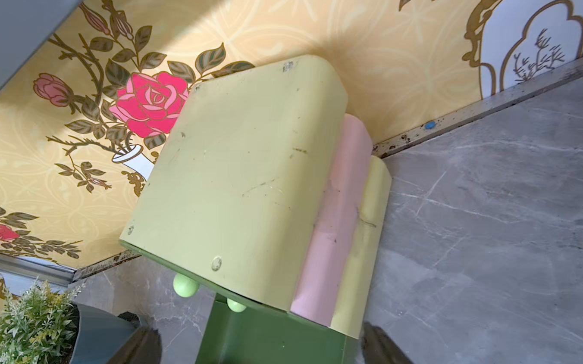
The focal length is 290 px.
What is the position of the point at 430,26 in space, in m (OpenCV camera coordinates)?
(0.150, -0.160, 0.342)

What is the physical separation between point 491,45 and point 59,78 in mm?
520

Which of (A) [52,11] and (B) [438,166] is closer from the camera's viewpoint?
(A) [52,11]

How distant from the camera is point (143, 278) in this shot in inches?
22.59

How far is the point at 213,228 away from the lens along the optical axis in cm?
22.0

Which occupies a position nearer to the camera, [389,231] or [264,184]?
[264,184]

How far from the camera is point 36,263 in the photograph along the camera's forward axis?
0.67 meters

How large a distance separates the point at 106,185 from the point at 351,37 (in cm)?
45.1

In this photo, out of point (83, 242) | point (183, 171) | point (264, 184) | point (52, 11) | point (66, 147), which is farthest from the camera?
point (83, 242)

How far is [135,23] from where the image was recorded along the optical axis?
0.950ft

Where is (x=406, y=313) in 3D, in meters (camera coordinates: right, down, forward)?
(0.125, 0.136, 0.347)

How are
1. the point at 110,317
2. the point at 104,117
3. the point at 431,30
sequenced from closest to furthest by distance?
the point at 431,30 < the point at 104,117 < the point at 110,317

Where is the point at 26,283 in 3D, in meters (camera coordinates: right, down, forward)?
(-0.673, 0.241, 0.656)

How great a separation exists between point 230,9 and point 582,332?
42.3 centimetres

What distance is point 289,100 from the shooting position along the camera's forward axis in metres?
0.24

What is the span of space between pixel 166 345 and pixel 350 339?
32.9cm

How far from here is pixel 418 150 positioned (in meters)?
0.43

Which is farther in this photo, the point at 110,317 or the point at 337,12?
the point at 110,317

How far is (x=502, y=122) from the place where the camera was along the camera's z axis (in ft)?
1.29

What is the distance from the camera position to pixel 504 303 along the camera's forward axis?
31.6cm

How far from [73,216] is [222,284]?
52.4cm

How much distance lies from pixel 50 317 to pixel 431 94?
61.6cm

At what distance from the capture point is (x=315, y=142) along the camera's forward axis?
24.0cm
